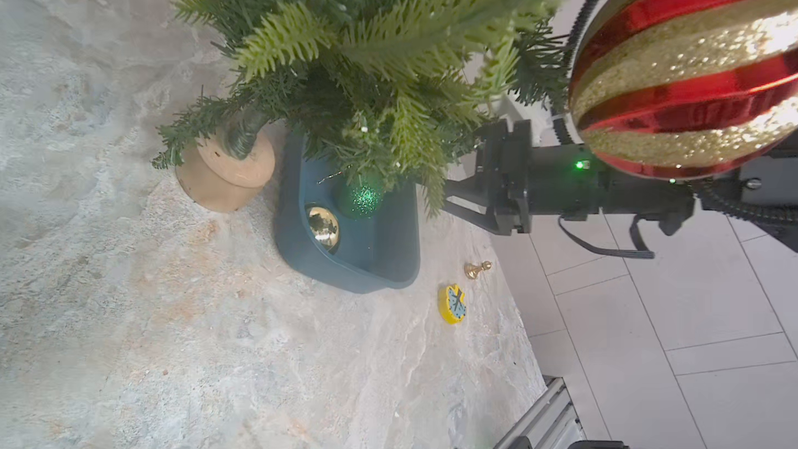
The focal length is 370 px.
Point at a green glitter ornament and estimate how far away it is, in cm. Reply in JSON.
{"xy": [354, 206], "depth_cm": 43.9}
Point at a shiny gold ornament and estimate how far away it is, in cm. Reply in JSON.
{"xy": [321, 215], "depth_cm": 40.3}
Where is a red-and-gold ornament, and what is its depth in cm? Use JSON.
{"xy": [714, 49], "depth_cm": 13.3}
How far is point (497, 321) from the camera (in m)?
0.611
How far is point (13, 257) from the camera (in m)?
0.237
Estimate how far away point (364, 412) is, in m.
0.378
